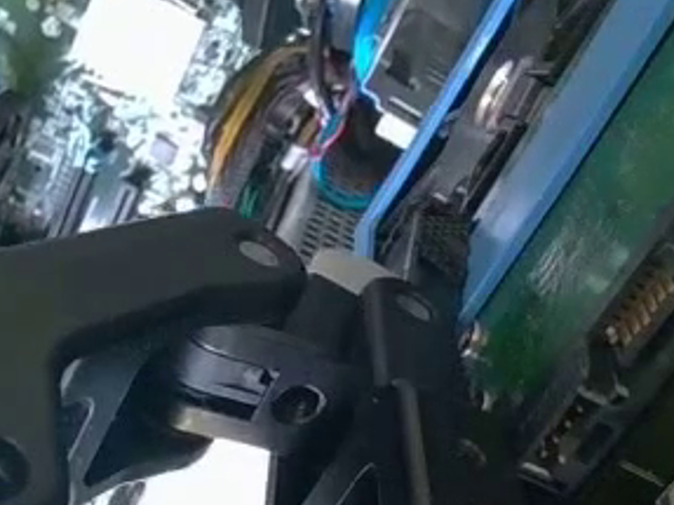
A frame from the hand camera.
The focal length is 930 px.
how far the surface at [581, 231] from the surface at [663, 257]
I get 2 cm.
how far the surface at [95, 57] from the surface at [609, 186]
I get 34 cm.
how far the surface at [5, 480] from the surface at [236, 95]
I get 29 cm.
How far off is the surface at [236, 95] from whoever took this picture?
The camera is 35 cm from the surface at [236, 95].
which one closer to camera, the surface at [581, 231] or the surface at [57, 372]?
The surface at [57, 372], I think.
